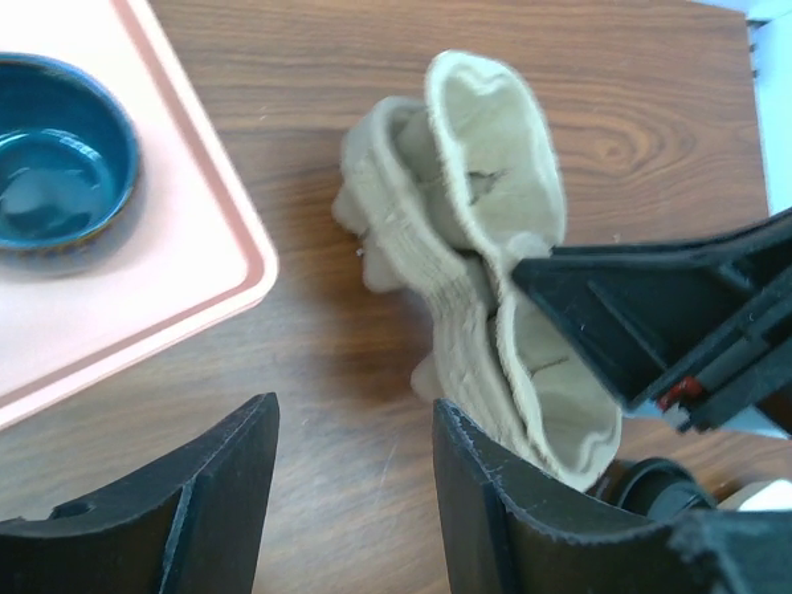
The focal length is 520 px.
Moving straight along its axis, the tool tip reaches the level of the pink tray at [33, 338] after 7.8 centimetres.
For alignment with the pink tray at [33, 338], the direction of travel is left.
